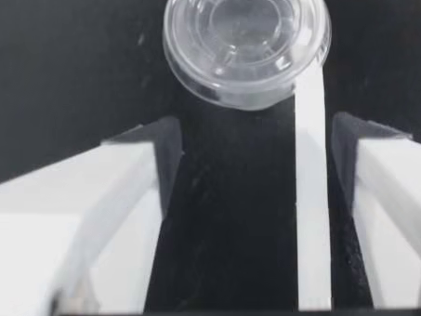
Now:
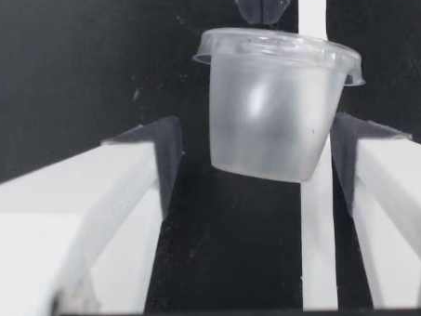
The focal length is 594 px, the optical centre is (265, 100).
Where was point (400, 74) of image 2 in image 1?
[387, 19]
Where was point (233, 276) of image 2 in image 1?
[232, 201]
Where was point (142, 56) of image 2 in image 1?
[147, 3]
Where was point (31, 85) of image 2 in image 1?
[42, 31]
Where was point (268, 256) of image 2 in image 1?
[264, 182]
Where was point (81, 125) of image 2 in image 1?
[90, 66]
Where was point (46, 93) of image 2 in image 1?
[56, 38]
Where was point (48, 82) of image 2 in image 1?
[59, 28]
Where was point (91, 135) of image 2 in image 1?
[100, 75]
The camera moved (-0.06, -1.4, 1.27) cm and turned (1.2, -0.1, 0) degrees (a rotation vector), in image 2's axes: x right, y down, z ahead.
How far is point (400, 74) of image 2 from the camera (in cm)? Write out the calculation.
Same point in image 1: (387, 19)
Lens distortion: small
Without the rotation = (387, 19) rotated by (-1.2, 0.1, 0) degrees = (388, 32)
Disparity in y = 32 - 74 = -42 px
Pixels from centre = 32 - 100 = -68 px
Depth = (focal length · move down - pixels from centre · move ahead) / disparity = (594 · (-1.4) - (-68) · 1.27) / (-42) = (-831.6 - (-86.36)) / (-42) = -745.24 / (-42) = 17.7 cm
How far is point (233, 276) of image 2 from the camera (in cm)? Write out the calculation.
Same point in image 1: (232, 201)
Lens distortion: small
Without the rotation = (232, 201) rotated by (-1.2, 0.1, 0) degrees = (233, 214)
Disparity in y = 214 - 276 = -62 px
Pixels from centre = 214 - 100 = 114 px
Depth = (focal length · move down - pixels from centre · move ahead) / disparity = (594 · (-1.4) - 114 · 1.27) / (-62) = (-831.6 - 144.78) / (-62) = -976.38 / (-62) = 15.7 cm
